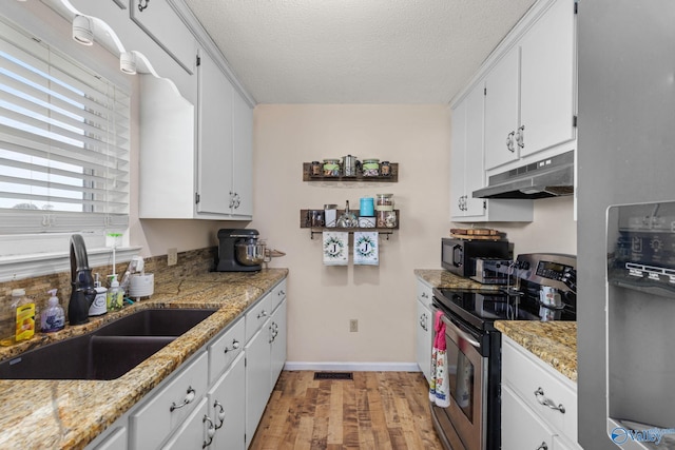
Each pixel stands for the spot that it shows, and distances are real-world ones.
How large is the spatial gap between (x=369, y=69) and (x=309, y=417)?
242 centimetres

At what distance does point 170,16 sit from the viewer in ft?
4.94

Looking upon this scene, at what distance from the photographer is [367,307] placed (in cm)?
295

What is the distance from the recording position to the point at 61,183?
138 cm

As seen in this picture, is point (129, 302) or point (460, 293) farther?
point (460, 293)

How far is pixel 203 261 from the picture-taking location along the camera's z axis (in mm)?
2562

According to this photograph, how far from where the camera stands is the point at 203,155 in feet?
6.25

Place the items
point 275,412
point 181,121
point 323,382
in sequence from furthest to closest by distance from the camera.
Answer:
1. point 323,382
2. point 275,412
3. point 181,121

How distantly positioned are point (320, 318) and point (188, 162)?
1781mm

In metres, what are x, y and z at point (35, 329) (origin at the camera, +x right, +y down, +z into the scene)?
(-1.07, 0.37, 1.16)

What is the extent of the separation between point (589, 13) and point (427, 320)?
7.35 ft

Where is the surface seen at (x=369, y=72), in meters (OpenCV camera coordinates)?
(0.23, -1.08, 2.32)

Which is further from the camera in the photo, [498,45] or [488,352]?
[498,45]

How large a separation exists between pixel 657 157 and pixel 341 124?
8.67 feet

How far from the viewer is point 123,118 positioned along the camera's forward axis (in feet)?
5.77

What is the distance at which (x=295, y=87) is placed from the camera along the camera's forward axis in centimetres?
261

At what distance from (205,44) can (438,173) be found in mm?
2067

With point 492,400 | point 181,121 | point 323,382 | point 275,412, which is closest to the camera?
point 492,400

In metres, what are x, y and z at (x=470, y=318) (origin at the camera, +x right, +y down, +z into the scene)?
(0.62, 0.44, 1.52)

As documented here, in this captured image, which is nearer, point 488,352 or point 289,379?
point 488,352

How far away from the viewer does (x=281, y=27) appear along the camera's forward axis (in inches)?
71.3

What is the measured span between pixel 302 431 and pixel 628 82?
228 centimetres

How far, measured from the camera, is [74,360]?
3.85 ft
